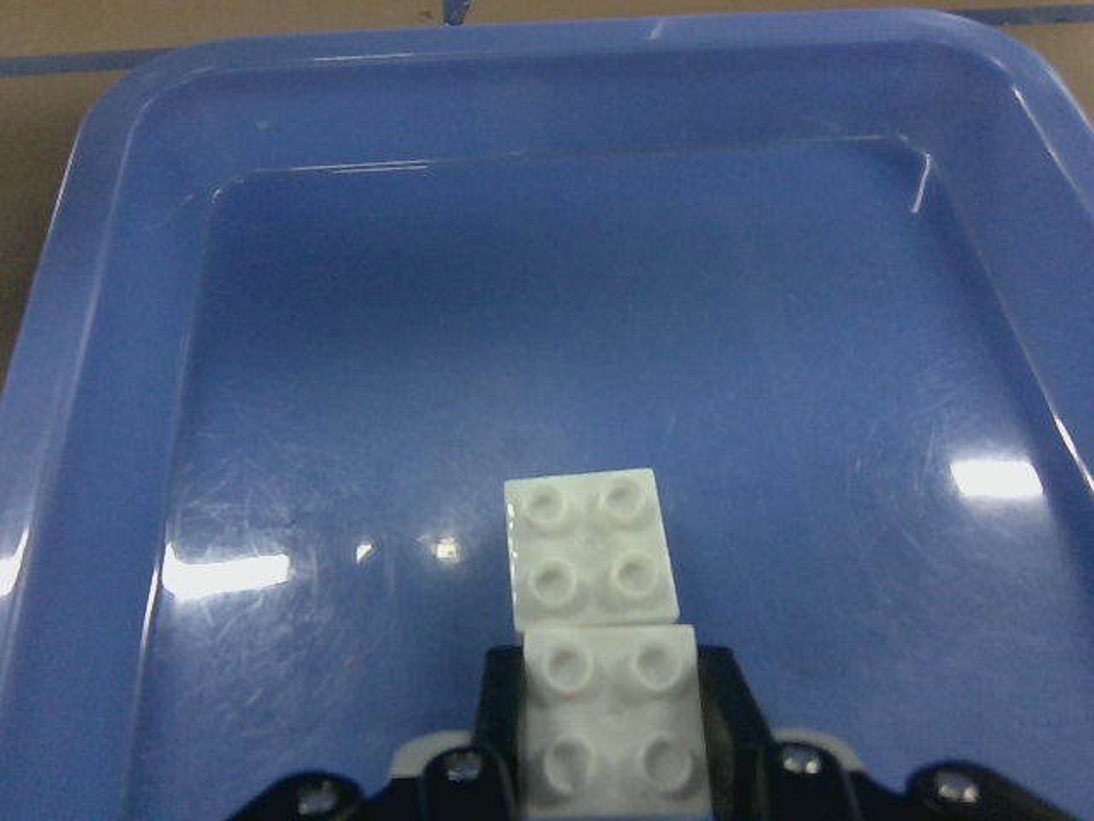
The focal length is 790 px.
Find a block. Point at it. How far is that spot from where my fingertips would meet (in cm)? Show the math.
Where the fingertips would meet: pixel (610, 702), depth ≈ 16.0 cm
Block: pixel (590, 565), depth ≈ 15.6 cm
Forward = object depth - fingertip depth = 15.6 - 16.0 = -0.4 cm
Right of the fingertips ≈ -0.4 cm
Down from the fingertips ≈ -2.8 cm
Distance = sqrt(forward^2 + right^2 + down^2) = sqrt((-0.4)^2 + (-0.4)^2 + (-2.8)^2) = 2.9 cm
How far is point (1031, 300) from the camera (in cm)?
21.0
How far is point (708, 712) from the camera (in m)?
0.139
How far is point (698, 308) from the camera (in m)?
0.215
